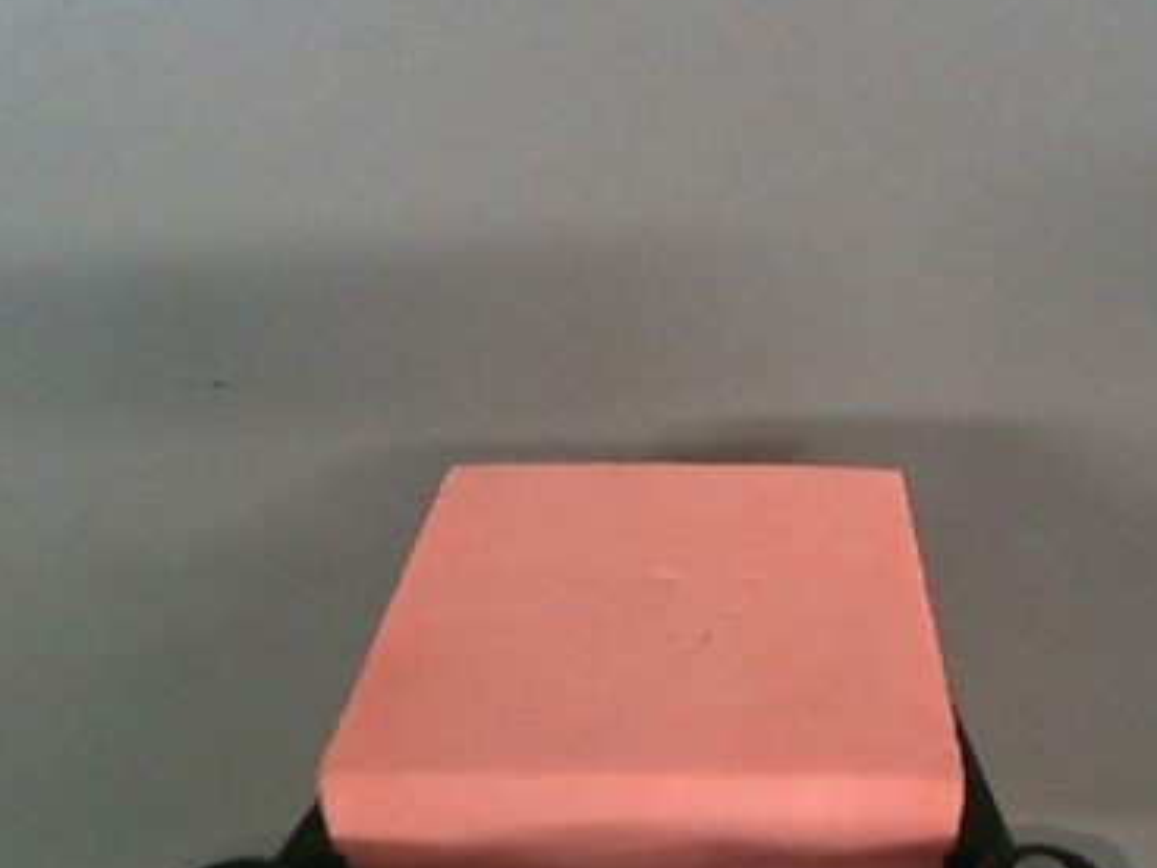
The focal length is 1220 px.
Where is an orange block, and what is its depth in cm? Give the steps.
Location: (649, 787)
Edges: (325, 761), (960, 761)
Apparent size = 960 - 325 = 635 px
Physical size ~ 6.2 cm
Distance from the camera = focal length * physical size / apparent size = 1220 * 6.2 / 635 = 11.9 cm
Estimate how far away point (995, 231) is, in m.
0.199
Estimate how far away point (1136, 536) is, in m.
0.210
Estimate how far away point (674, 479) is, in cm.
16.7
